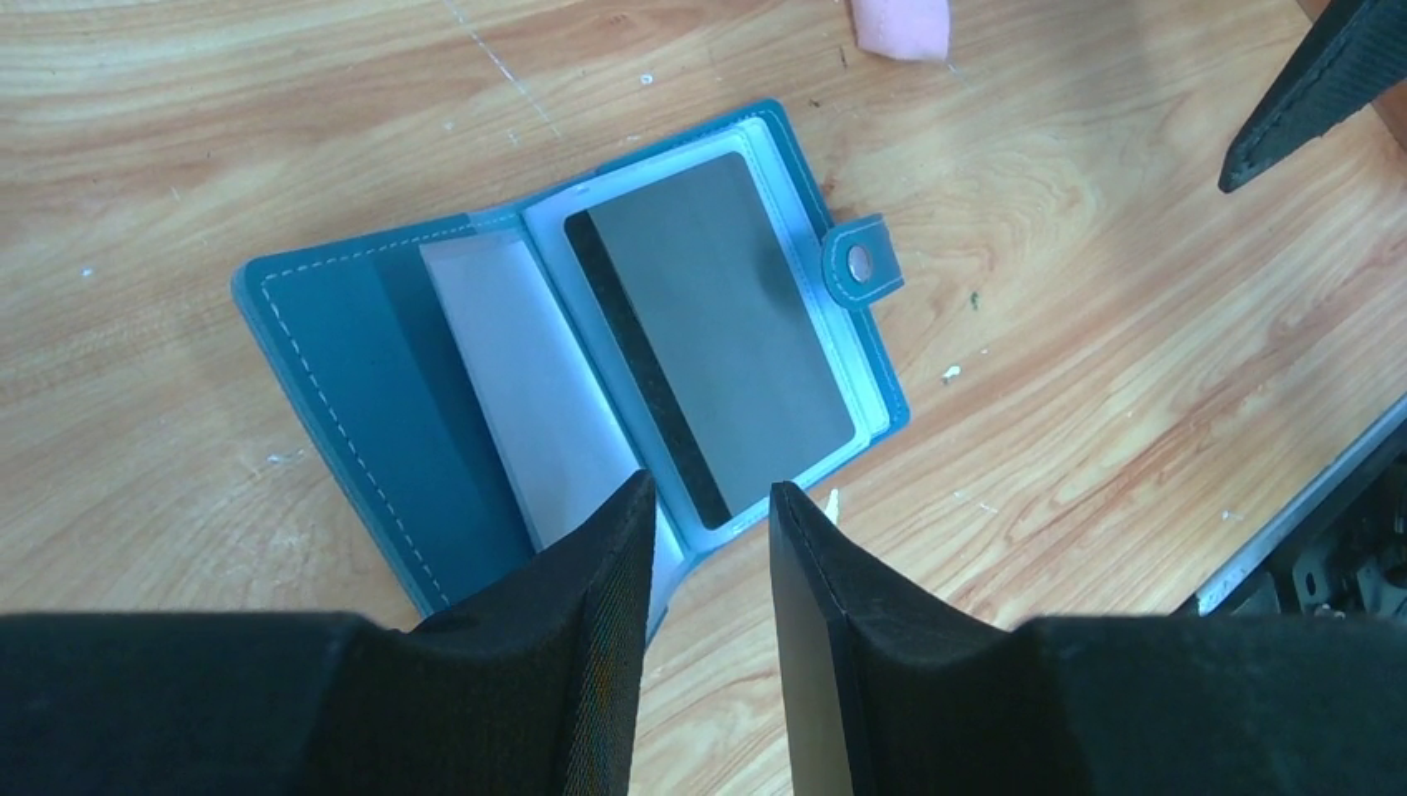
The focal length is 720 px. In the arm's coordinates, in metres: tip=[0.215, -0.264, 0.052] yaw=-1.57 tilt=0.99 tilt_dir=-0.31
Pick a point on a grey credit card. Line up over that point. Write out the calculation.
Grey credit card: at (714, 357)
Where the gripper would land: (643, 481)
Error right in the image: about 0.013 m
Error up in the image: about 0.032 m
Image right, in the arm's axes = (cos(yaw), sin(yaw)) = (cos(-1.57), sin(-1.57)) = (0.001, -1.000)
Image up, in the arm's axes = (-sin(yaw), cos(yaw)) = (1.000, 0.001)
Move = error right * image right + error up * image up = 0.013 * (0.001, -1.000) + 0.032 * (1.000, 0.001) = (0.032, -0.013) m
New position = tip + move = (0.215, -0.264) + (0.032, -0.013) = (0.247, -0.277) m
Length of the move = sqrt(0.032^2 + (-0.013)^2) = 0.035 m
Lined up to begin with (within 0.02 m)? 0.035 >= 0.02, so no
